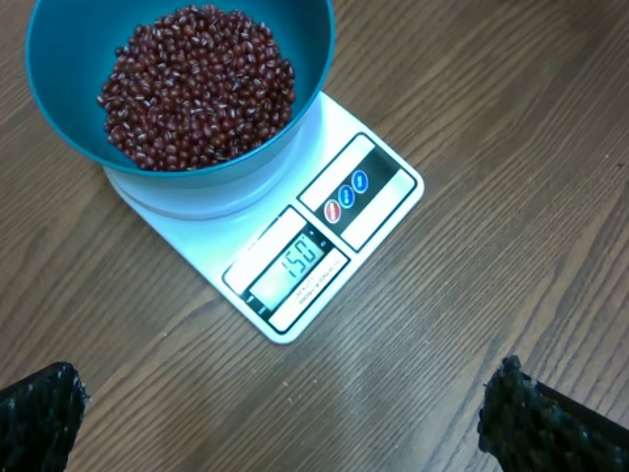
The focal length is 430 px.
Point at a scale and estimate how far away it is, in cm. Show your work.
Pixel: (278, 234)
Edges: (191, 263), (340, 108)
Size in pixels = sqrt((340 - 191)^2 + (263 - 108)^2) = 215 px
Real size: about 14.9 cm
Distance = focal length * real size / size in pixels = 430 * 14.9 / 215 = 29.8 cm
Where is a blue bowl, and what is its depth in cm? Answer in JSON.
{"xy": [80, 28], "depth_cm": 26.7}
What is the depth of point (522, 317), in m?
0.285
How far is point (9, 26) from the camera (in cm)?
35.4
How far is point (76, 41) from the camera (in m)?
0.266
